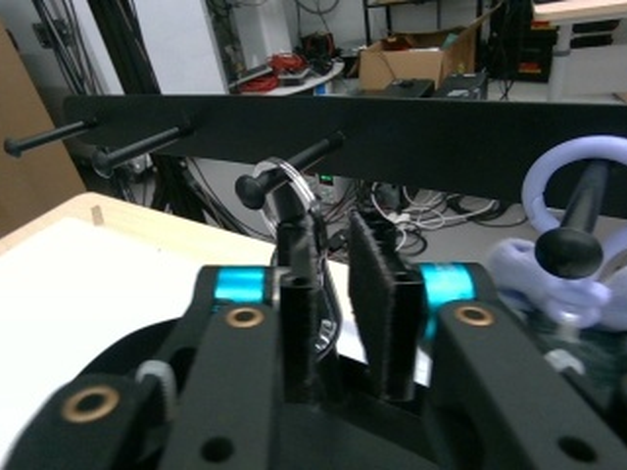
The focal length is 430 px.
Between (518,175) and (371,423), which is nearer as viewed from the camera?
(518,175)

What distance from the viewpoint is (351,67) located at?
9.772ft

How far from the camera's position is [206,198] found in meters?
1.40

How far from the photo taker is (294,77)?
9.005 feet

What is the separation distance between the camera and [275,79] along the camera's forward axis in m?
2.74

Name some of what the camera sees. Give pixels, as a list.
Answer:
- lavender ring (602, 147)
- metal key ring (285, 179)

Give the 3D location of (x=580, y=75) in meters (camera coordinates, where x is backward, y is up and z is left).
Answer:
(-1.451, 0.528, -0.880)

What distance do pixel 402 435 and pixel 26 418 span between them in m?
0.25

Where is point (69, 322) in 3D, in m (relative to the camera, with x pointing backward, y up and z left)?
(-0.358, -0.076, 0.213)

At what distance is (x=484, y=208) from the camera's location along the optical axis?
155.1 centimetres

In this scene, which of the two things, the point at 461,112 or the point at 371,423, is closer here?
the point at 461,112

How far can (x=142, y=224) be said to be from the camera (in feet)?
1.69

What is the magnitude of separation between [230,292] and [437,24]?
321.0 centimetres

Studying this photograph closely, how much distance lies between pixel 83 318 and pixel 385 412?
268mm

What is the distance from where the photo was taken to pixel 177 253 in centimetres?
45.1

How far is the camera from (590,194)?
0.09 m

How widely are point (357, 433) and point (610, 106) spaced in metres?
0.21

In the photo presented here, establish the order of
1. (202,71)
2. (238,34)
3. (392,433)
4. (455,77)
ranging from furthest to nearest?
(238,34) > (202,71) > (455,77) > (392,433)
